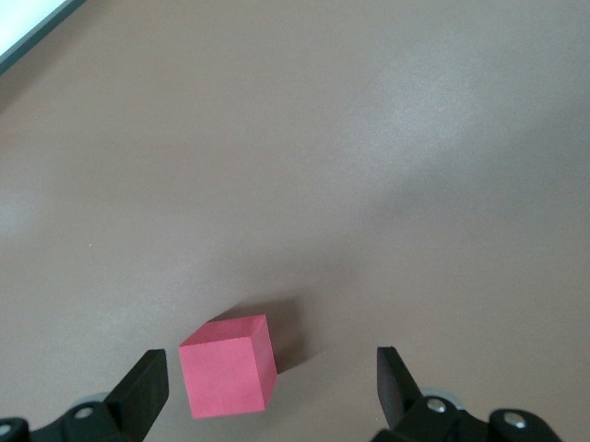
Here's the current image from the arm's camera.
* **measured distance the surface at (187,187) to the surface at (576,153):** 0.339 meters.
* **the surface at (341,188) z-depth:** 0.318 meters.
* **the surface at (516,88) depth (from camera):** 0.297 meters.
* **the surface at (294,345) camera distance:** 0.329 meters.
